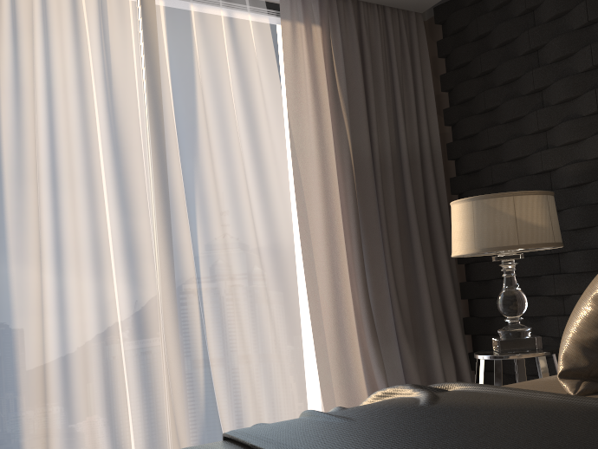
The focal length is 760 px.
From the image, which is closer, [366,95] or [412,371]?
[412,371]

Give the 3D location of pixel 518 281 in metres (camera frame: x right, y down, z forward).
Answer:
(1.11, 0.29, 3.77)

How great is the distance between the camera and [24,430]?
10.2 ft

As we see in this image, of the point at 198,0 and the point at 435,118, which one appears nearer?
the point at 198,0

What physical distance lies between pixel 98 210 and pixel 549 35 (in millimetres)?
2187

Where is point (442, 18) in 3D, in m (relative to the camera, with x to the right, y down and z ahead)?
(0.82, -1.18, 4.31)

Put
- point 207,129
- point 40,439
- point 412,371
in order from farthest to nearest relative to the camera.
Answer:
point 412,371
point 207,129
point 40,439

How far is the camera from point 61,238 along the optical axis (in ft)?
10.8

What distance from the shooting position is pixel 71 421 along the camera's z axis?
10.6ft

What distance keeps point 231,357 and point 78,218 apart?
92 centimetres

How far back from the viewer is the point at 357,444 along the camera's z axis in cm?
144

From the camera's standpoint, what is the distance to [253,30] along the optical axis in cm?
394

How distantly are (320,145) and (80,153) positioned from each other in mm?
1202

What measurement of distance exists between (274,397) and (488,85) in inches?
77.0

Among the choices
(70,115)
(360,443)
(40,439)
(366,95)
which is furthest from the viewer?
(366,95)

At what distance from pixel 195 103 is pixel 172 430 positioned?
148 cm

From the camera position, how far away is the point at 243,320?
146 inches

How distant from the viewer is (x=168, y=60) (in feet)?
12.1

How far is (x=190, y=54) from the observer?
12.1ft

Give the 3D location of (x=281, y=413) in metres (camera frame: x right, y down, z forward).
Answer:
(-0.08, 0.91, 3.73)

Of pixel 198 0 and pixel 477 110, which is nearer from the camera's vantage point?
pixel 198 0

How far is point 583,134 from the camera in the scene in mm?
3298

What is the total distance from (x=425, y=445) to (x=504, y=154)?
273cm
